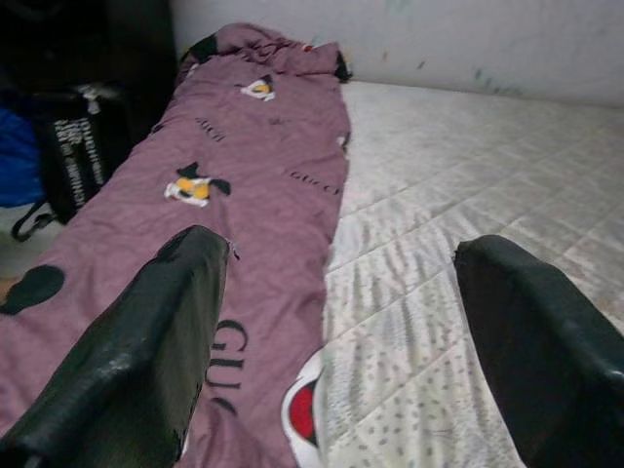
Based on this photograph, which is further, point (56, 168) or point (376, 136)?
point (56, 168)

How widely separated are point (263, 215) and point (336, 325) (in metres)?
0.22

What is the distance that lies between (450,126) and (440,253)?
54.0cm

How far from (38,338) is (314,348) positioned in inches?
12.13

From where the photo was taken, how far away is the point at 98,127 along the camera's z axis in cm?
109.4

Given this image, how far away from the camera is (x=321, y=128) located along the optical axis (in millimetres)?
912

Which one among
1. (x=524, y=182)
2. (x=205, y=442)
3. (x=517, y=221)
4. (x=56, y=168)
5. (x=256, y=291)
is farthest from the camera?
(x=56, y=168)

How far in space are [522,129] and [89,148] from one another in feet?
3.94

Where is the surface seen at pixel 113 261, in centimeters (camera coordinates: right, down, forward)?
(-27.9, 4.4, 55.0)

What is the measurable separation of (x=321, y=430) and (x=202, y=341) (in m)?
0.36

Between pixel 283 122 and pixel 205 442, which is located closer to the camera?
pixel 205 442

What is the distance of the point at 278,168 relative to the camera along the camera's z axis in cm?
76.9

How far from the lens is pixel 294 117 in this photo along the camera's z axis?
0.94m

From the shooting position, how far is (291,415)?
0.39 m

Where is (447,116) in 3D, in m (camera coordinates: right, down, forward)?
(0.372, -0.317, 1.100)

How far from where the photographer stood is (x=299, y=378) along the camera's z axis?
1.362 ft

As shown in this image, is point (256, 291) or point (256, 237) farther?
point (256, 237)

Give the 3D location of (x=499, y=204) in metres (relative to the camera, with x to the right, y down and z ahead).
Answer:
(0.363, -0.051, 0.770)

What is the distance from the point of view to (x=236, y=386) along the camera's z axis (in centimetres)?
40.3

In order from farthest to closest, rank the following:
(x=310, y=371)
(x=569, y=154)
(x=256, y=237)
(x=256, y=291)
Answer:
(x=569, y=154) > (x=256, y=237) > (x=256, y=291) > (x=310, y=371)

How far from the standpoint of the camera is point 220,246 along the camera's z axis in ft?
0.31

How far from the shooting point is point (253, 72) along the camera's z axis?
1103 mm

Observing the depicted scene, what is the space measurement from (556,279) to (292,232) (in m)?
0.55
